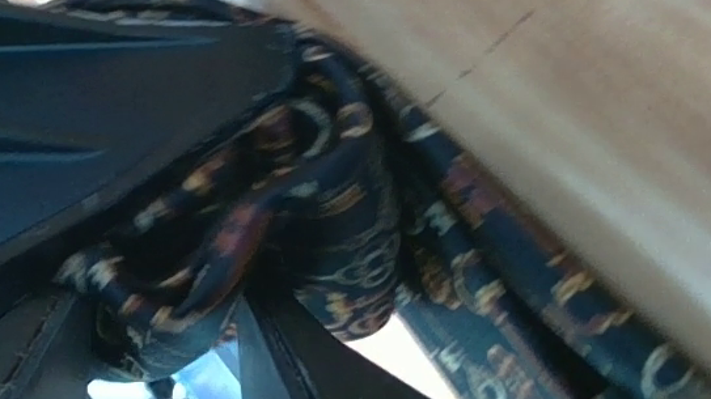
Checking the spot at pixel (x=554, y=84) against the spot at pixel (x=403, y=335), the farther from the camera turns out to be the spot at pixel (x=403, y=335).
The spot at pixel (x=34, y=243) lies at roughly 0.115 m from the camera.
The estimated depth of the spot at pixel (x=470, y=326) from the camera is 0.140 m.
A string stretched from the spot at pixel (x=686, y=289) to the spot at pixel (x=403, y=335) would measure 0.096 m.
